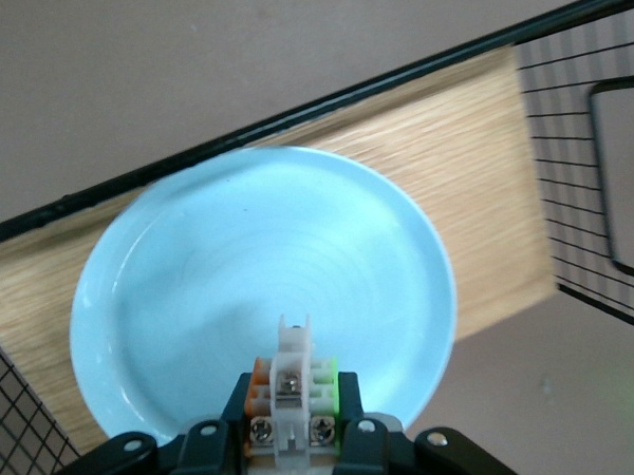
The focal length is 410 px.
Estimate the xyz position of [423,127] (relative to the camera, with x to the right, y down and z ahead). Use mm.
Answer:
(80, -84, 309)

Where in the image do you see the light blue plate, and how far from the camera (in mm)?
(247,269), 257 mm

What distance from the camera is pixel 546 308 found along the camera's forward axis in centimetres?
46.2

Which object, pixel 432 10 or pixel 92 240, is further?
pixel 432 10

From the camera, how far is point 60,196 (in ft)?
1.083

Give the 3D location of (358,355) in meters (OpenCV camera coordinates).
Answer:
(0.028, 0.079, 0.273)

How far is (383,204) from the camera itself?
0.251 m

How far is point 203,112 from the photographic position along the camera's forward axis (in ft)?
1.106

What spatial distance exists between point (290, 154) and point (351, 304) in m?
0.107

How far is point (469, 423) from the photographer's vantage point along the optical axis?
481 mm

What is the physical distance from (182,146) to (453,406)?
40.5cm

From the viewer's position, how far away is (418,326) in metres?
0.267

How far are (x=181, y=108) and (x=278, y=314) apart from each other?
0.619ft

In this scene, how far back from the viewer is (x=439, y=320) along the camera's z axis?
26.2 cm

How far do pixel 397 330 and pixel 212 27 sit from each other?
0.270m

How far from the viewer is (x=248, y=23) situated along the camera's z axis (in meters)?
0.328

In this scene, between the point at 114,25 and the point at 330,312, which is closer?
the point at 330,312

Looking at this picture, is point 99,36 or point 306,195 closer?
point 306,195
